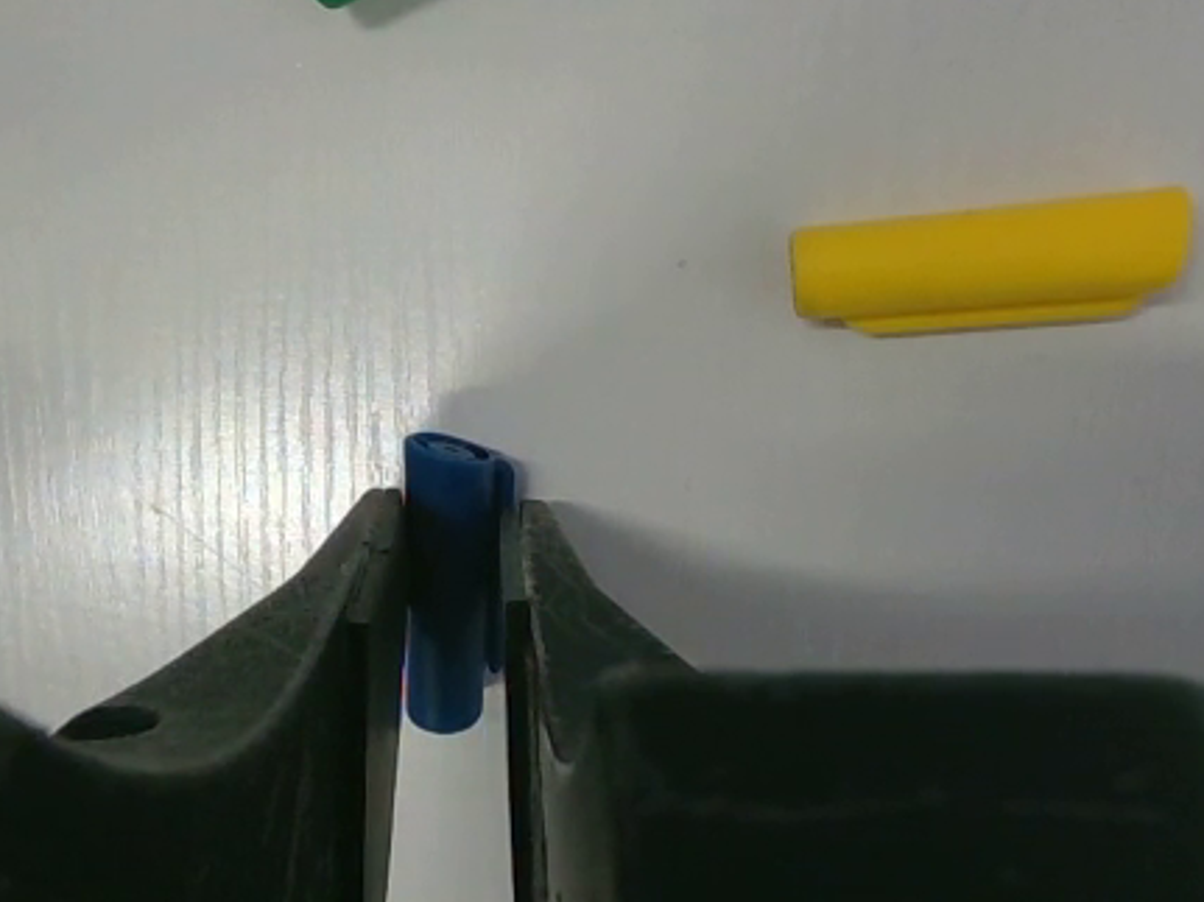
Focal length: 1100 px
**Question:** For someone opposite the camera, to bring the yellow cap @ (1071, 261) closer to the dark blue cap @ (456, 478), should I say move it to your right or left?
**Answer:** Right.

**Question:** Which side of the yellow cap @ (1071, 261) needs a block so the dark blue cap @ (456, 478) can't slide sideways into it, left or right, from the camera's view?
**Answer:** Left.

